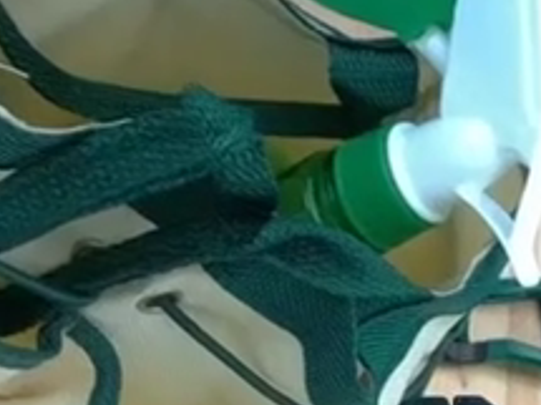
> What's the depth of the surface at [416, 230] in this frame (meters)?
Estimated at 0.211 metres.
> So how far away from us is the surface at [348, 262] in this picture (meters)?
0.166 metres, roughly.
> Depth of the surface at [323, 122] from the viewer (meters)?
Maybe 0.227 metres.
